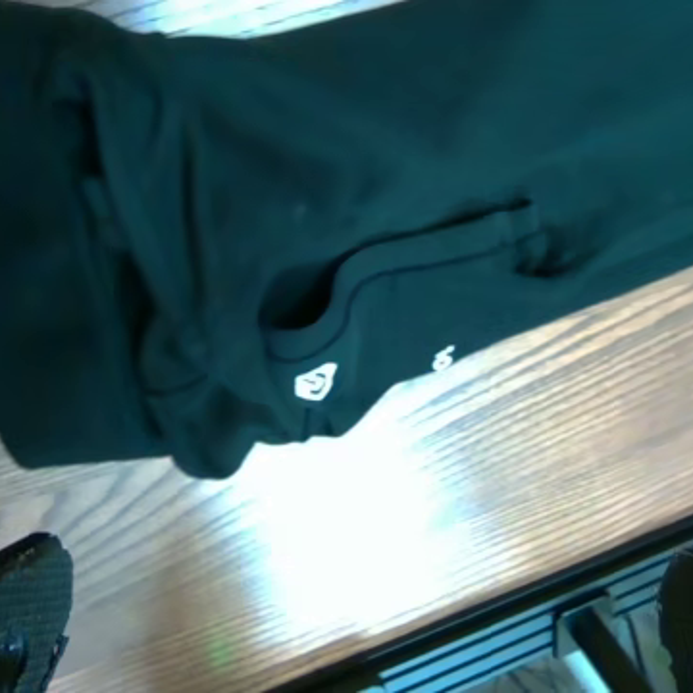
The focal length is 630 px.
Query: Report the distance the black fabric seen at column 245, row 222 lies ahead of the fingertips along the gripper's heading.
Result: approximately 17.1 cm
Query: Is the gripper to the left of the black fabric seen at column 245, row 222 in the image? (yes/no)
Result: no
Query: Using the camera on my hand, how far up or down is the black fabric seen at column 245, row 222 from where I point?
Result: up: 0.8 cm
